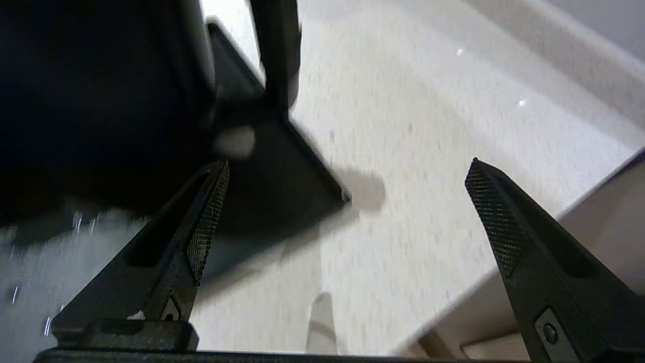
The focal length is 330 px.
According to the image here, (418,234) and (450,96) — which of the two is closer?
(418,234)

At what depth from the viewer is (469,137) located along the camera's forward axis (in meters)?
0.314

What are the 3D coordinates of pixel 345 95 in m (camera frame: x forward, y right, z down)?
(0.321, 0.020, -0.087)

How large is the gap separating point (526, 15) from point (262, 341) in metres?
0.481

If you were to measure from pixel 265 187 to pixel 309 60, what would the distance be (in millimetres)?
170

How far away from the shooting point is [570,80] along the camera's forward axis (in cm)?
39.7

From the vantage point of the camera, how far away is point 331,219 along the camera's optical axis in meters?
0.238

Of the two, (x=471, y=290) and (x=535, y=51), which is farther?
(x=535, y=51)

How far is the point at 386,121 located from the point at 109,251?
0.243m

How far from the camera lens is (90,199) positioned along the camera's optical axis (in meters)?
0.214

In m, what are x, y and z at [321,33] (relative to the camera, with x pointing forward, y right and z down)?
(0.376, -0.005, -0.173)

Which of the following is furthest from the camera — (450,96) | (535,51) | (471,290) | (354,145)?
(535,51)

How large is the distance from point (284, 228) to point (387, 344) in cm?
9.9

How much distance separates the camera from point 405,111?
0.322 m

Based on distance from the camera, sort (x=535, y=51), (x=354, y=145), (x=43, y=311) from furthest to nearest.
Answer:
(x=535, y=51) → (x=354, y=145) → (x=43, y=311)

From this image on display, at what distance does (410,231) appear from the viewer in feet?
0.803

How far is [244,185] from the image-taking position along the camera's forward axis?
237mm

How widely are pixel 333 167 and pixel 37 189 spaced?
0.665ft

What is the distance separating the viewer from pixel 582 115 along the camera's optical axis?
36.2 cm

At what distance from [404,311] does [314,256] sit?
0.069 meters

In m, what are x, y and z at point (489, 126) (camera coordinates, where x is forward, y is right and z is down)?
(0.328, 0.166, -0.057)

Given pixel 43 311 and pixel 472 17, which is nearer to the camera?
pixel 43 311

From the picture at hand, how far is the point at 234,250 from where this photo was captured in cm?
21.3
